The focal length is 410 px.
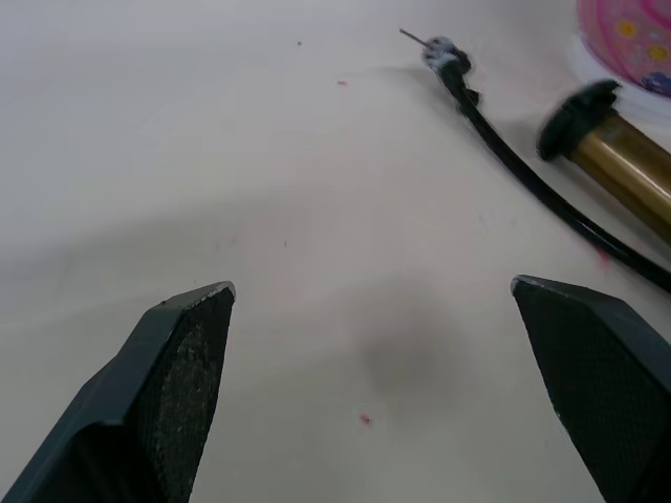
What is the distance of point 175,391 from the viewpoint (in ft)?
0.221

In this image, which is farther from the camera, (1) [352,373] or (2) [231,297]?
(1) [352,373]

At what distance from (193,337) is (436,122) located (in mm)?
196

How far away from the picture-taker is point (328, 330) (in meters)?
0.148

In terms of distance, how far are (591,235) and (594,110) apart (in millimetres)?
65

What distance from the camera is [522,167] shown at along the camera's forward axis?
0.694 ft

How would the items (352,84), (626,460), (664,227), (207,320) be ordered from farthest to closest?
(352,84) → (664,227) → (207,320) → (626,460)

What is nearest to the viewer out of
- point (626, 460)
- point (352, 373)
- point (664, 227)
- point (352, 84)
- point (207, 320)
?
point (626, 460)

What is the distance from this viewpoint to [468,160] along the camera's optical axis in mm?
216

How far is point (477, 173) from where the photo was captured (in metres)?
0.211

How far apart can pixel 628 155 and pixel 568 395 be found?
0.554 feet

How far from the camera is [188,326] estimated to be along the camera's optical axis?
74mm

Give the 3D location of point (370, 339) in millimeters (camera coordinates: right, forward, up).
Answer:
(13, 148, -31)

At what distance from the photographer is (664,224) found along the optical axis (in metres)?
0.188

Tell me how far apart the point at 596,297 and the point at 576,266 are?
124 millimetres

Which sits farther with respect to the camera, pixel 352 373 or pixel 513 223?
pixel 513 223

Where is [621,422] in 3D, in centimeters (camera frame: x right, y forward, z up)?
(4.6, 6.5, -2.7)

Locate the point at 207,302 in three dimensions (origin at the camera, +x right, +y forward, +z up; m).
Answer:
(-0.026, 0.085, -0.010)

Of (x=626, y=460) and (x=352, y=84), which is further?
(x=352, y=84)

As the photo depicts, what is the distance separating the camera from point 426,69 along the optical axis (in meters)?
0.258

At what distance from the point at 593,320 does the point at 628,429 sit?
0.70 inches

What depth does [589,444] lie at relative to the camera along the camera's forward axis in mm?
73

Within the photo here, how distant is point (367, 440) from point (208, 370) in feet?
0.209
